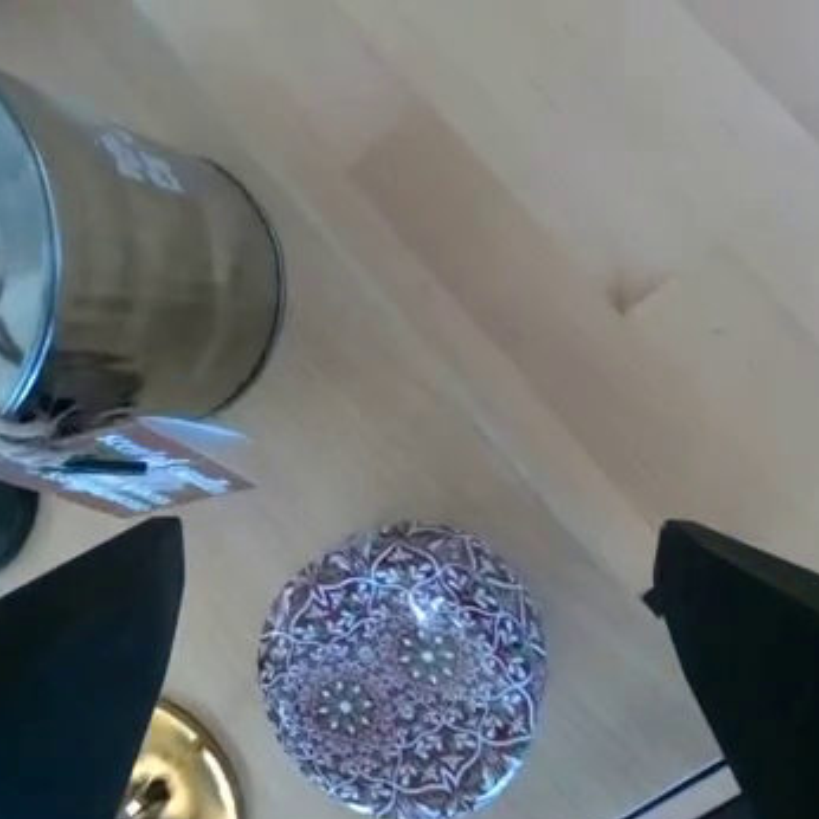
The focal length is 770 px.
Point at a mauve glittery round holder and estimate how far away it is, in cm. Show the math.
Location: (403, 645)
Endpoints: (259, 673), (543, 673)
Size in the image = 543 - 259 = 284 px
Physical size ~ 6.2 cm
Depth = focal length * physical size / size in the image = 770 * 6.2 / 284 = 16.8 cm
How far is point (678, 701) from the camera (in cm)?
18.2
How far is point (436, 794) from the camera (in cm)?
16.1
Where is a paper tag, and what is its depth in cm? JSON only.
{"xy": [114, 462], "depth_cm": 14.6}
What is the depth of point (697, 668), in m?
0.096
